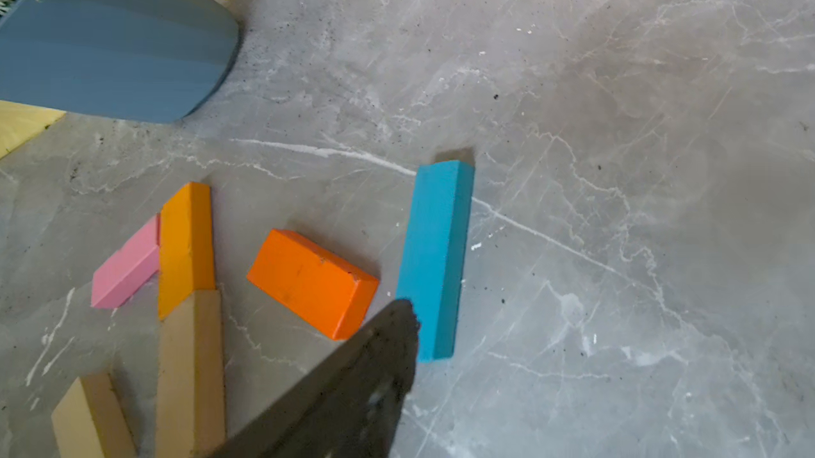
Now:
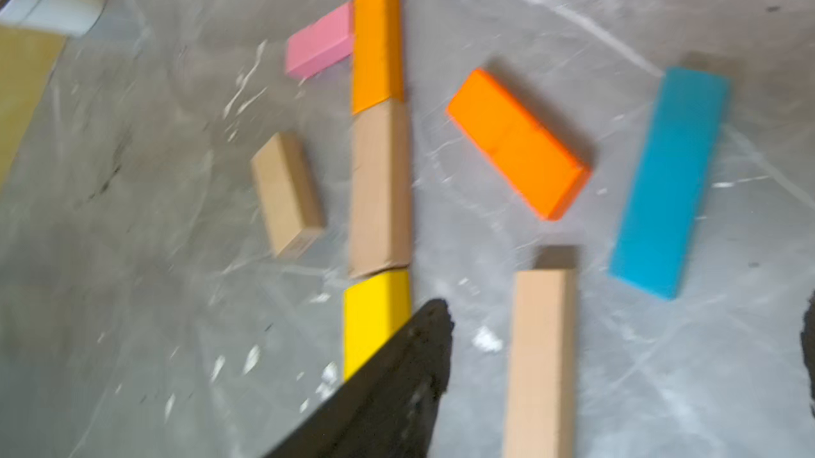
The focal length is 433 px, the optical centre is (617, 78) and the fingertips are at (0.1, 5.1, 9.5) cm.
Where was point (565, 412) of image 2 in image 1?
out of view
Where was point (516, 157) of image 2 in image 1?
[306, 295]
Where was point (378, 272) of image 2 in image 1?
out of view
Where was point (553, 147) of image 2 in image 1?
[339, 272]
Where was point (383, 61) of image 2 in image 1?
[190, 257]
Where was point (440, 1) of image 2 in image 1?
[248, 182]
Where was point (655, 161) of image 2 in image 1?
[414, 248]
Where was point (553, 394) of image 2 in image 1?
out of view
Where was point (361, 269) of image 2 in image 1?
out of view
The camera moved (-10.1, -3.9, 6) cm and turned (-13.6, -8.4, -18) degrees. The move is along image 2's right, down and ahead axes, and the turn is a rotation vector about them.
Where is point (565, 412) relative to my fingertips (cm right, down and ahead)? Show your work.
Match in image 1: out of view, so can't triangulate
Depth by eye ≈ 17.7 cm
Right of the camera ≈ -2.2 cm
Down from the camera ≈ 12.8 cm
From the fingertips = (right, down, depth) − fingertips = (-2.2, 12.8, 17.7) − (0.1, 5.1, 9.5) = (-2.3, 7.7, 8.2) cm
Would closing now pinch that exact spot? no
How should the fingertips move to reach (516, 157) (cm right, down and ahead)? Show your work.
Match in image 1: (306, 295)
Lens distortion: small
Without the rotation = (306, 295) rotated by (13.6, 8.4, 18) degrees = (379, 87)
Disparity in x = 379 − 516 = -137 px
Pixels from centre = 379 − 617 = -238 px
Depth = (focal length × move right − pixels from centre × move ahead) / disparity = (433 × (-10.1) − (-238) × 6) / (-137) = (-4373.3 − (-1428)) / (-137) = -2945.3 / (-137) = 21.5 cm
Right of the camera ≈ -5.1 cm
Down from the camera ≈ 3.7 cm
From the fingertips = (right, down, depth) − fingertips = (-5.1, 3.7, 21.5) − (0.1, 5.1, 9.5) = (-5.2, -1.4, 12.0) cm
Would closing now pinch that exact spot? no
